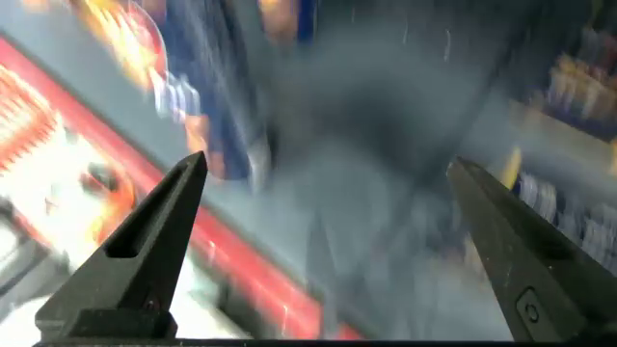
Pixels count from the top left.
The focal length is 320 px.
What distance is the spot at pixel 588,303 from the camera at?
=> Close to 6.3cm.
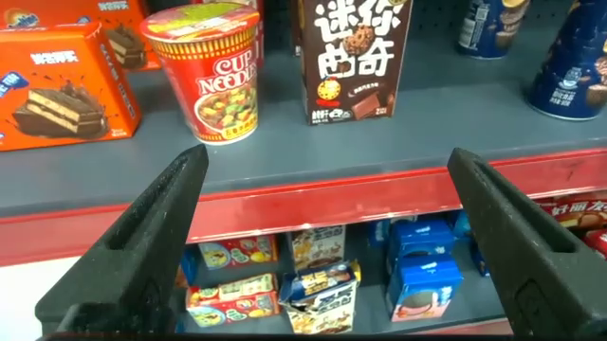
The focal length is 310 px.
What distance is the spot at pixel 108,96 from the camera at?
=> Close to 27.1cm.
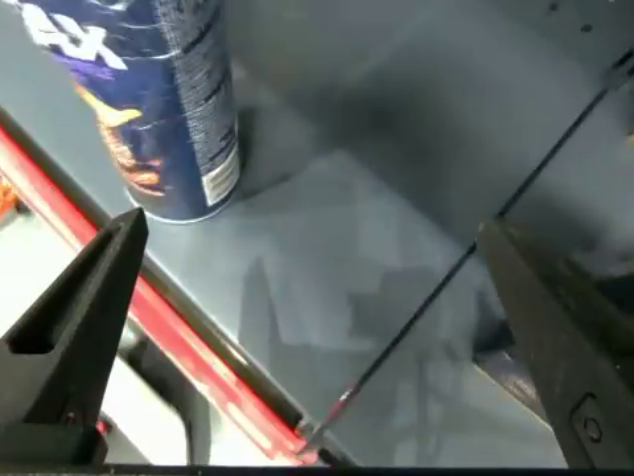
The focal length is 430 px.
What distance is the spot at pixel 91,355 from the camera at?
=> Close to 8.0cm.
